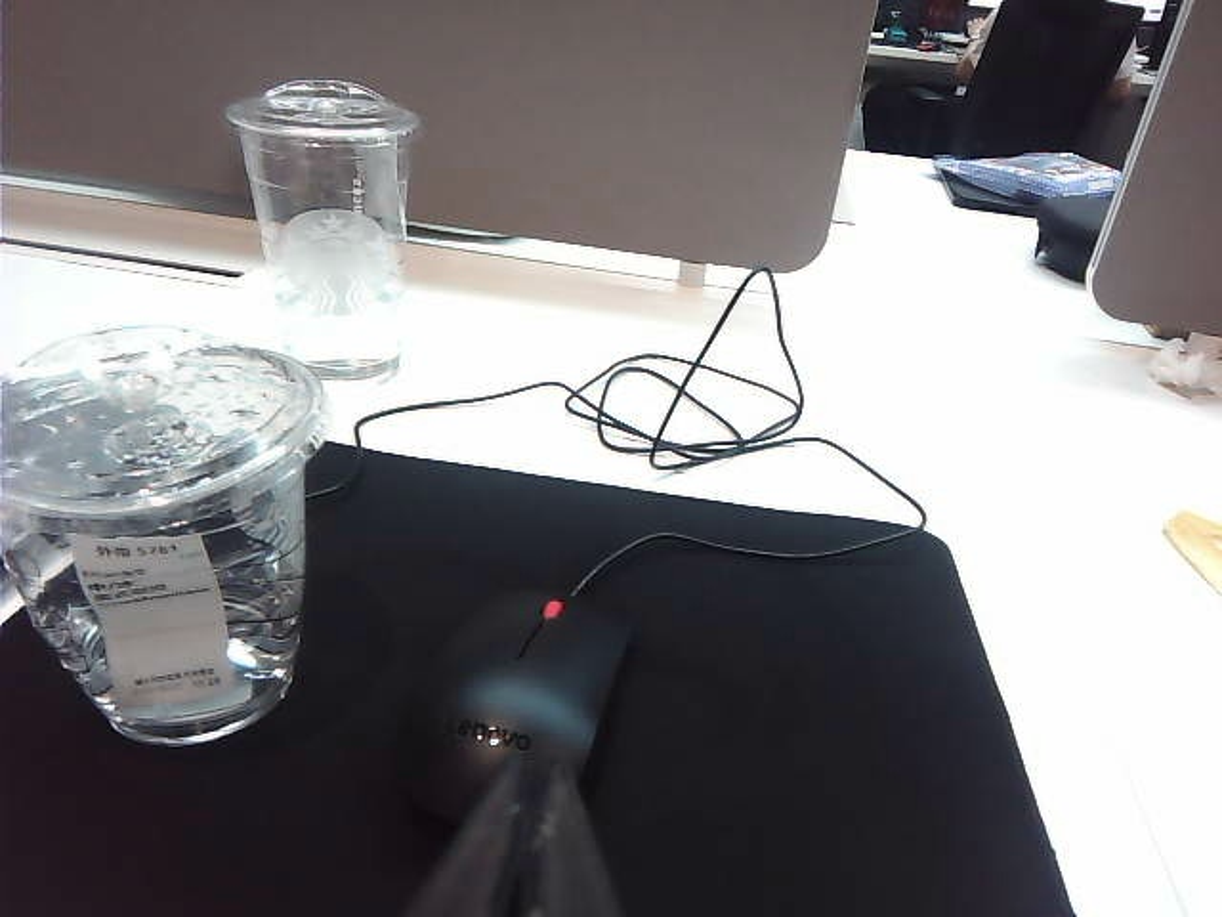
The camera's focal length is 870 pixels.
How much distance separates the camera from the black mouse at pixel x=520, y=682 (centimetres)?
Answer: 27.0 centimetres, roughly.
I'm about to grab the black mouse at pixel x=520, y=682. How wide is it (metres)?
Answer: 0.059 metres
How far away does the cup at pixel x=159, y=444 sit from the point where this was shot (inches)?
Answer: Depth: 8.9 inches.
